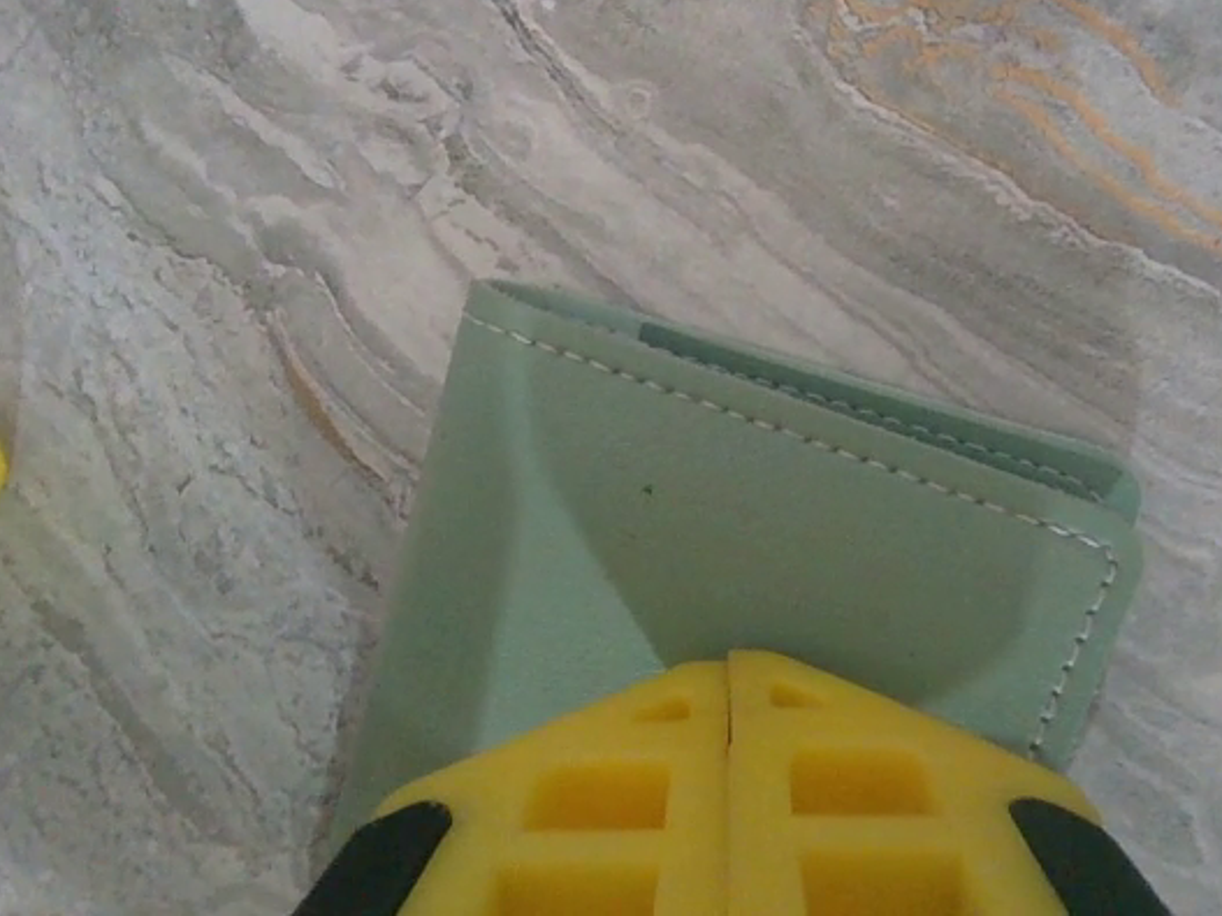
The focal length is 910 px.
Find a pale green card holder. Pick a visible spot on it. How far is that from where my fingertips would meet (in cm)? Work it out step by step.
Where the fingertips would meet: pixel (727, 703), depth ≈ 9.3 cm
Pale green card holder: pixel (650, 497), depth ≈ 9.4 cm
Forward = object depth − fingertip depth = 9.4 − 9.3 = 0.1 cm
Right of the fingertips ≈ -0.8 cm
Down from the fingertips ≈ -2.1 cm
Straight-line distance = √(forward² + right² + down²) = √(0.1² + (-0.8)² + (-2.1)²) = 2.2 cm
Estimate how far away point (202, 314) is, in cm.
12.6
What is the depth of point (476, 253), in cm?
11.5
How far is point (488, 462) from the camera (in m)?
0.099
